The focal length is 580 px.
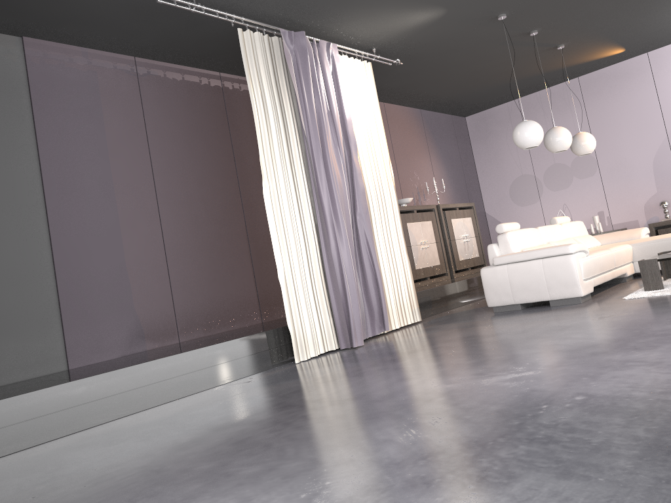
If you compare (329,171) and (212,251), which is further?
(212,251)

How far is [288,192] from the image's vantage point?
16.3 ft

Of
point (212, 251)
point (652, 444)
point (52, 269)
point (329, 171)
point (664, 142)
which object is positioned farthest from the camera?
point (664, 142)

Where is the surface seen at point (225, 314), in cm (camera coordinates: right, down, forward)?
(-107, 89, 565)

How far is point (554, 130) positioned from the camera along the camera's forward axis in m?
6.54

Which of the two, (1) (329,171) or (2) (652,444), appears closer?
(2) (652,444)

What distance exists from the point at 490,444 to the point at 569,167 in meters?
8.18

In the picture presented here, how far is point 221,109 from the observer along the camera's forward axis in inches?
242

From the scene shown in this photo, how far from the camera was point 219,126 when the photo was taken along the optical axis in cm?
607

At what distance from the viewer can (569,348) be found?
3.24 metres

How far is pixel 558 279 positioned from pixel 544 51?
365cm

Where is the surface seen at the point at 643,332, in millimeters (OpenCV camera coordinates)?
(1749, 623, 3299)

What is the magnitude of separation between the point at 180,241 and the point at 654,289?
4240mm

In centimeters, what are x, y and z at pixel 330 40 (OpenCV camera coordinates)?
(-5, -186, 592)

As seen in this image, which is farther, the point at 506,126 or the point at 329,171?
the point at 506,126

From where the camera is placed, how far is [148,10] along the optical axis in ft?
15.3

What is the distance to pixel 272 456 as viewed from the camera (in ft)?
7.26

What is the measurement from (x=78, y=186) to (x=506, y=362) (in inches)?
143

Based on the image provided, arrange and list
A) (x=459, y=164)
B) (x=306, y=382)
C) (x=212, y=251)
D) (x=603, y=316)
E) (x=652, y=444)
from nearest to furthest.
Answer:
(x=652, y=444) → (x=306, y=382) → (x=603, y=316) → (x=212, y=251) → (x=459, y=164)

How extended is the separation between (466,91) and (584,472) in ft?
25.5

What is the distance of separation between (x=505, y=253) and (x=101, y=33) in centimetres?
425

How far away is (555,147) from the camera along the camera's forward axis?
6532 mm

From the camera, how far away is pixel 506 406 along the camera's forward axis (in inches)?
90.6
